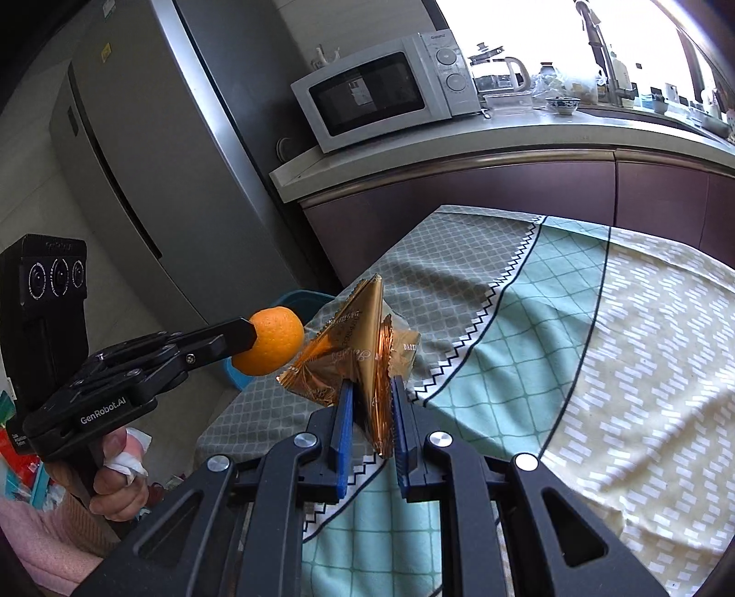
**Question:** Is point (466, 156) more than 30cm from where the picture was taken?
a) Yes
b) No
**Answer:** a) Yes

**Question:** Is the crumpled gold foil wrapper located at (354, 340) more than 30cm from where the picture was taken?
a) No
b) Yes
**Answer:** a) No

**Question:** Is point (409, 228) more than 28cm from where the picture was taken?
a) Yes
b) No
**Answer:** a) Yes

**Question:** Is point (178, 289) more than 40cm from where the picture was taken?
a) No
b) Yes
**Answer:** b) Yes

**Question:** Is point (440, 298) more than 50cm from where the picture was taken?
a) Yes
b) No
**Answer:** b) No

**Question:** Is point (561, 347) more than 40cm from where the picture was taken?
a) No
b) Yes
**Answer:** a) No

